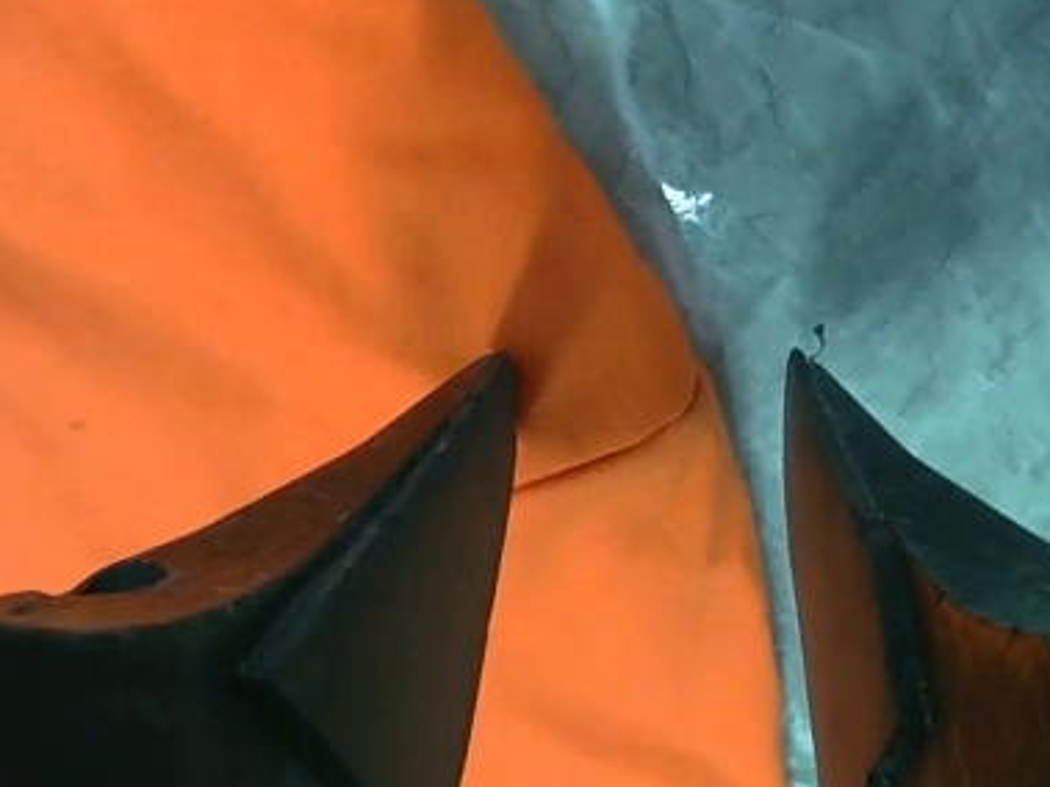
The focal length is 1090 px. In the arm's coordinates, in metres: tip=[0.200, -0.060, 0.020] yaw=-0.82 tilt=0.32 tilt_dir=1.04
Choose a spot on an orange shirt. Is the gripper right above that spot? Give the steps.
Orange shirt: at (173, 167)
Spot straight below the gripper: (655, 343)
Gap right in the picture ~ -0.064 m
Gap up in the picture ~ 0.027 m
Picture right, in the arm's axes = (cos(yaw), sin(yaw)) = (cos(-0.82), sin(-0.82)) = (0.682, -0.731)
Picture up, in the arm's axes = (-sin(yaw), cos(yaw)) = (0.731, 0.682)
Move = gap right * picture right + gap up * picture up = -0.064 * (0.682, -0.731) + 0.027 * (0.731, 0.682) = (-0.024, 0.065) m
New position = tip + move = (0.200, -0.060) + (-0.024, 0.065) = (0.176, 0.005) m
Length of the move = sqrt((-0.024)**2 + 0.065**2) = 0.069 m
Lined up (within 0.02 m)? 0.069 >= 0.02, so no
